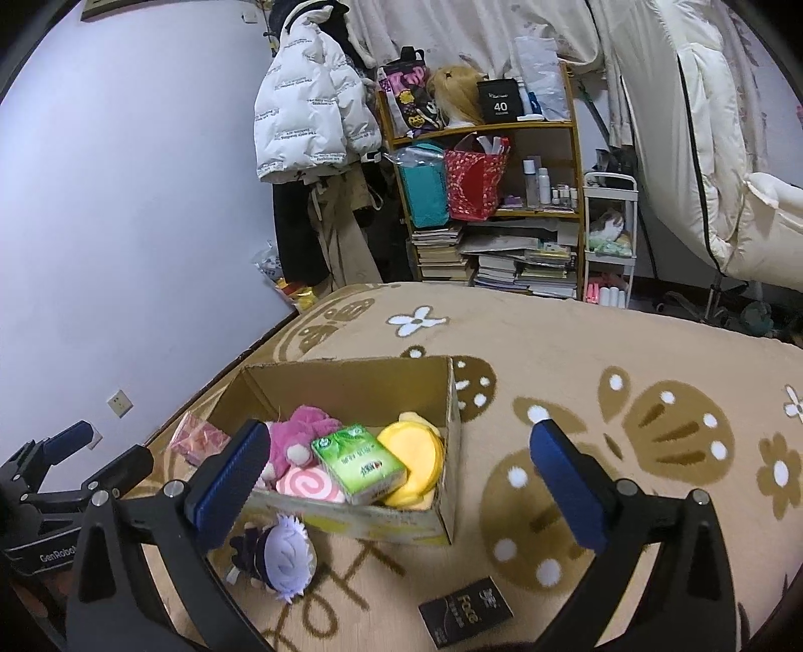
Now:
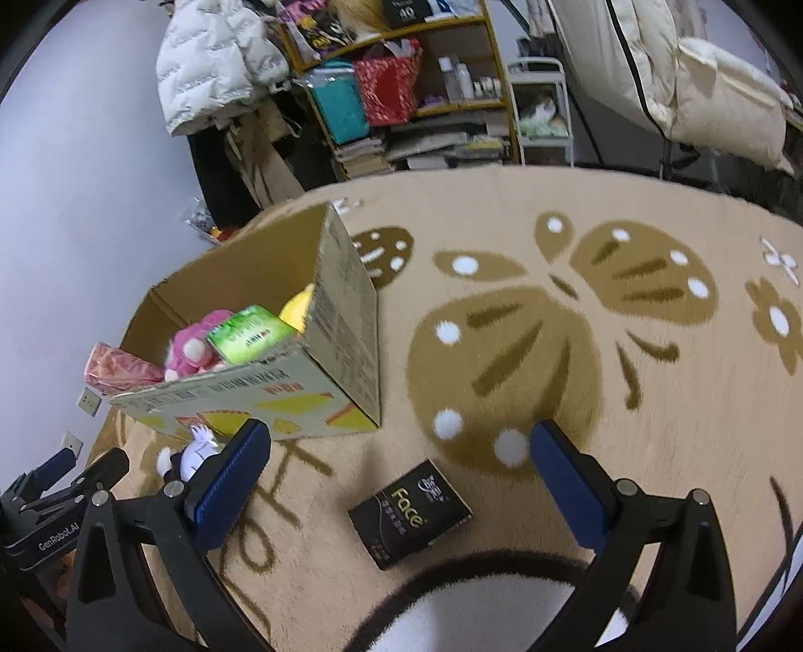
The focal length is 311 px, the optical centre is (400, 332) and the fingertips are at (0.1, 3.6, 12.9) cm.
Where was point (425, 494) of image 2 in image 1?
[484, 601]
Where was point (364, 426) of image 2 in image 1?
[441, 544]
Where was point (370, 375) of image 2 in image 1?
[453, 506]
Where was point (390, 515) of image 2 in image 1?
[453, 613]
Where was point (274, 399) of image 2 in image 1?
[384, 525]
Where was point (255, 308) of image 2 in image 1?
[361, 429]
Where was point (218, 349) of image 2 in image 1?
[327, 464]
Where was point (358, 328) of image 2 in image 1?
[454, 471]
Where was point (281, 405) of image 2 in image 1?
[386, 528]
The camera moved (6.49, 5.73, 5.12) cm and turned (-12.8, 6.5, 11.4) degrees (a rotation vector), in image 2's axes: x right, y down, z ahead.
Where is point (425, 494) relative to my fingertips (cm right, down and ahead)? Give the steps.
Match in image 1: (484, 601)
Lens distortion: too large to triangulate
Depth by eye ≈ 16.4 cm
Right of the camera ≈ 1.5 cm
Down from the camera ≈ 9.5 cm
From the fingertips = (right, down, depth) - fingertips = (1.5, 9.5, 16.4) - (0.1, 3.6, 12.9) = (1.4, 5.9, 3.5) cm
Between the fingers? no
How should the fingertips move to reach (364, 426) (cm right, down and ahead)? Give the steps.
Match in image 1: (441, 544)
Lens distortion: too large to triangulate
Depth by eye ≈ 21.2 cm
Right of the camera ≈ -2.5 cm
Down from the camera ≈ 6.7 cm
From the fingertips = (right, down, depth) - fingertips = (-2.5, 6.7, 21.2) - (0.1, 3.6, 12.9) = (-2.6, 3.1, 8.3) cm
Between the fingers? no
